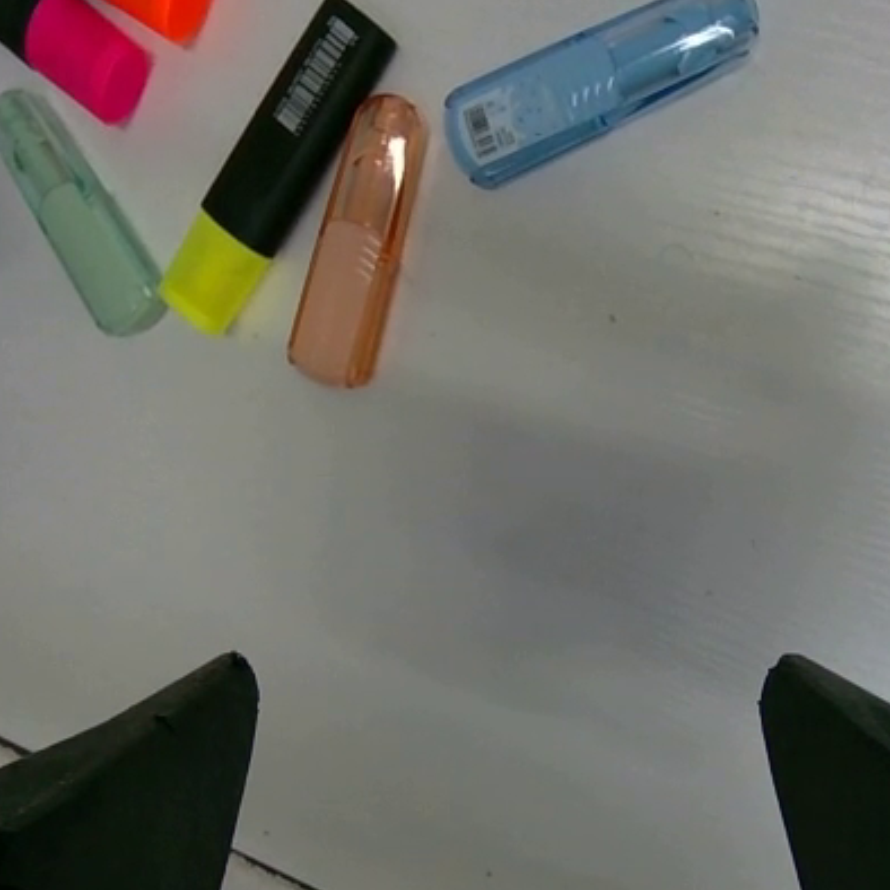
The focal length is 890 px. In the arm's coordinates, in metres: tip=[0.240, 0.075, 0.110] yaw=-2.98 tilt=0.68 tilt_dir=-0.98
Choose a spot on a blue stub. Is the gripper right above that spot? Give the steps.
Blue stub: at (604, 84)
Spot straight below the gripper: (647, 518)
Offset right in the image ≈ -0.011 m
Offset up in the image ≈ 0.116 m
Image right, in the arm's axes = (cos(yaw), sin(yaw)) = (cos(-2.98), sin(-2.98)) = (-0.987, -0.161)
Image up, in the arm's axes = (-sin(yaw), cos(yaw)) = (0.161, -0.987)
Move = offset right · image right + offset up · image up = -0.011 · (-0.987, -0.161) + 0.116 · (0.161, -0.987) = (0.030, -0.113) m
New position = tip + move = (0.240, 0.075) + (0.030, -0.113) = (0.270, -0.038) m
Length of the move = √(0.030² + (-0.113)²) = 0.117 m
Lined up (within 0.02 m)? 0.117 ≥ 0.02, so no
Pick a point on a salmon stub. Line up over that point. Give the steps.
Salmon stub: at (358, 240)
Spot straight below the gripper: (647, 518)
Offset right in the image ≈ -0.084 m
Offset up in the image ≈ 0.081 m
Image right, in the arm's axes = (cos(yaw), sin(yaw)) = (cos(-2.98), sin(-2.98)) = (-0.987, -0.161)
Image up, in the arm's axes = (-sin(yaw), cos(yaw)) = (0.161, -0.987)
Move = offset right · image right + offset up · image up = -0.084 · (-0.987, -0.161) + 0.081 · (0.161, -0.987) = (0.096, -0.066) m
New position = tip + move = (0.240, 0.075) + (0.096, -0.066) = (0.336, 0.009) m
Length of the move = √(0.096² + (-0.066)²) = 0.116 m
Already lined up (within 0.02 m)? 0.116 ≥ 0.02, so no
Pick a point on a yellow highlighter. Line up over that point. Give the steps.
Yellow highlighter: at (272, 161)
Spot straight below the gripper: (647, 518)
Offset right in the image ≈ -0.110 m
Offset up in the image ≈ 0.103 m
Image right, in the arm's axes = (cos(yaw), sin(yaw)) = (cos(-2.98), sin(-2.98)) = (-0.987, -0.161)
Image up, in the arm's axes = (-sin(yaw), cos(yaw)) = (0.161, -0.987)
Move = offset right · image right + offset up · image up = -0.110 · (-0.987, -0.161) + 0.103 · (0.161, -0.987) = (0.125, -0.084) m
New position = tip + move = (0.240, 0.075) + (0.125, -0.084) = (0.365, -0.009) m
Length of the move = √(0.125² + (-0.084)²) = 0.151 m
Already lined up (within 0.02 m)? 0.151 ≥ 0.02, so no
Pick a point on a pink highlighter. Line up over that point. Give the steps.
Pink highlighter: at (80, 53)
Spot straight below the gripper: (647, 518)
Offset right in the image ≈ -0.172 m
Offset up in the image ≈ 0.137 m
Image right, in the arm's axes = (cos(yaw), sin(yaw)) = (cos(-2.98), sin(-2.98)) = (-0.987, -0.161)
Image up, in the arm's axes = (-sin(yaw), cos(yaw)) = (0.161, -0.987)
Move = offset right · image right + offset up · image up = -0.172 · (-0.987, -0.161) + 0.137 · (0.161, -0.987) = (0.192, -0.108) m
New position = tip + move = (0.240, 0.075) + (0.192, -0.108) = (0.432, -0.033) m
Length of the move = √(0.192² + (-0.108)²) = 0.220 m
Already lined up (within 0.02 m)? 0.220 ≥ 0.02, so no
